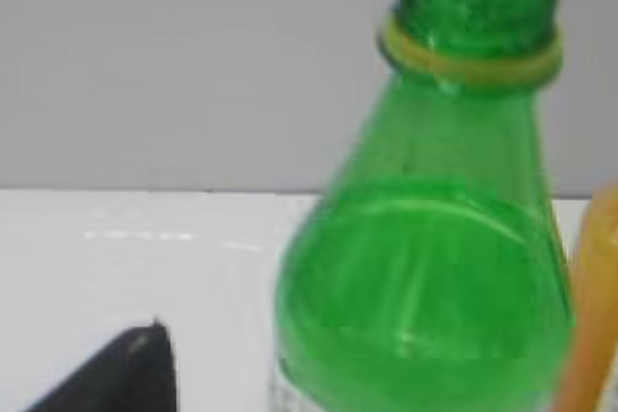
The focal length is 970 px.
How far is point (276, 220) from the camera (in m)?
0.469
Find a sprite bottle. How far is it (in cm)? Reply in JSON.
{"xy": [422, 347], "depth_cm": 17.3}
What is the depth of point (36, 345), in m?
0.390
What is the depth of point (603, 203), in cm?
28.7
